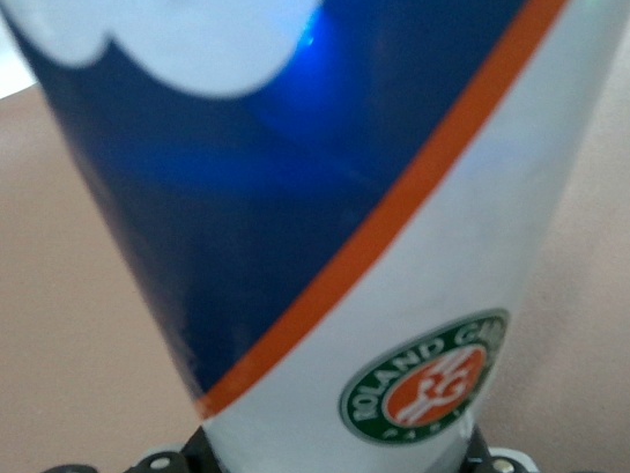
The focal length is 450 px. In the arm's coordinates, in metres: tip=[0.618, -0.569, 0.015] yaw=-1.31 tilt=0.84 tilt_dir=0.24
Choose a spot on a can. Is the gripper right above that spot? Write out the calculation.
Can: at (325, 168)
Where the gripper would land: (346, 452)
Offset right in the image ≈ 0.002 m
Offset up in the image ≈ -0.018 m, after correcting for the viewing angle (in raw pixels, the point is above the landing spot)
Image right, in the arm's axes = (cos(yaw), sin(yaw)) = (cos(-1.31), sin(-1.31)) = (0.258, -0.966)
Image up, in the arm's axes = (-sin(yaw), cos(yaw)) = (0.966, 0.258)
Move = offset right × image right + offset up × image up = 0.002 × (0.258, -0.966) + (-0.018) × (0.966, 0.258) = (-0.017, -0.007) m
New position = tip + move = (0.618, -0.569) + (-0.017, -0.007) = (0.601, -0.576) m
Length of the move = √((-0.017)² + (-0.007)²) = 0.018 m
Lined up (within 0.02 m)? 0.018 < 0.02, so yes
